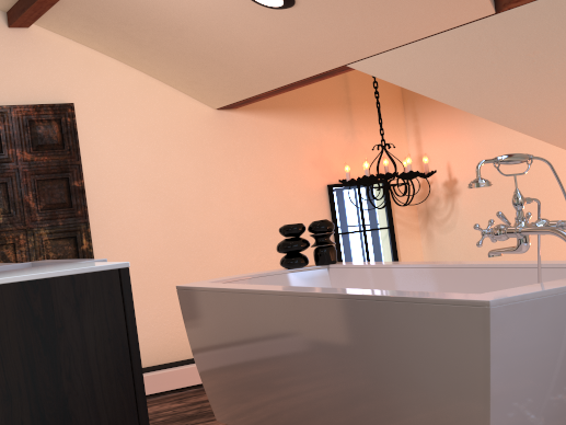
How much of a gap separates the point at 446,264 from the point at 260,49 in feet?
5.23

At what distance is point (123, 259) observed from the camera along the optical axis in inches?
216

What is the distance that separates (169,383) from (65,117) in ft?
5.02

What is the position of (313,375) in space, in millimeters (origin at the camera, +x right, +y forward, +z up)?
(101, 3176, -530)

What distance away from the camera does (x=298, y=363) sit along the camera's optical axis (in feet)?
10.7

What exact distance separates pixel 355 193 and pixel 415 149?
53 cm

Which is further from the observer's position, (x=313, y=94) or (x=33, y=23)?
(x=313, y=94)

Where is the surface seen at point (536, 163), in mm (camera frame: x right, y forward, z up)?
(1415, 5304, 272)

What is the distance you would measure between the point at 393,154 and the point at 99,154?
194cm

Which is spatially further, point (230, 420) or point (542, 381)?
point (230, 420)

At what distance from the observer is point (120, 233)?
18.0 ft

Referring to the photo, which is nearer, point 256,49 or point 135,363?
point 135,363

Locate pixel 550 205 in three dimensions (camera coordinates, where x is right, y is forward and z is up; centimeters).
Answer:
(147, 525, 4)

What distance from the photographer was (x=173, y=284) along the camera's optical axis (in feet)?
18.4

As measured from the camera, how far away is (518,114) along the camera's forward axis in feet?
12.6

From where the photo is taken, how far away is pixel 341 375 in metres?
3.01

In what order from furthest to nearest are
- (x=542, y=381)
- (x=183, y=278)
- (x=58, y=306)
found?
(x=183, y=278) > (x=542, y=381) > (x=58, y=306)

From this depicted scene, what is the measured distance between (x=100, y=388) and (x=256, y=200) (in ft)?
12.4

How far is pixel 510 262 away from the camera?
335 cm

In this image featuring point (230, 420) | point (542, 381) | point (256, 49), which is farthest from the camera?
point (256, 49)

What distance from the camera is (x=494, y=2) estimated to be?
11.5ft

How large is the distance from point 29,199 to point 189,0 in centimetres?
152

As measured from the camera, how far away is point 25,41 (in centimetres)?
533
